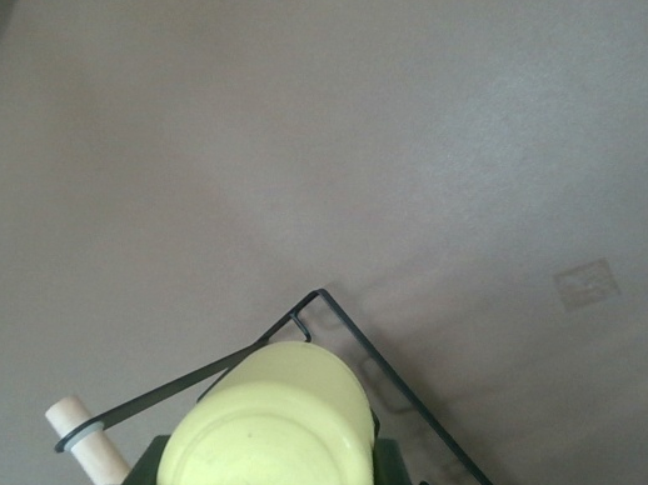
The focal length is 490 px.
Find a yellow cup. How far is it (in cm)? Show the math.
Pixel: (264, 470)
Opposite edges: (160, 462), (370, 462)
Span in pixels = 370 - 160 = 210 px
Real span ≈ 5.8 cm
Depth = focal length * real span / span in pixels = 490 * 5.8 / 210 = 13.5 cm
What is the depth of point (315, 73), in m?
0.32
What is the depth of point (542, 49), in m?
0.28
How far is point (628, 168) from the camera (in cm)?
26.8
